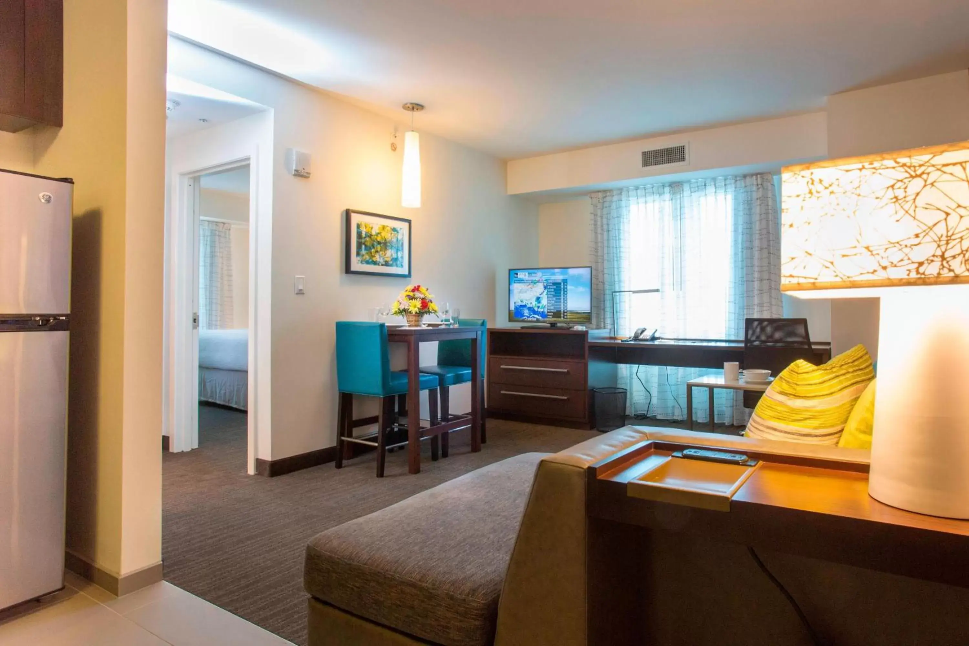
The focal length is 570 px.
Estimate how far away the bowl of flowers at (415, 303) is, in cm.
375.4
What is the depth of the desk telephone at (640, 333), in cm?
498.0
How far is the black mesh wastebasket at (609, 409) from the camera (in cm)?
491.0
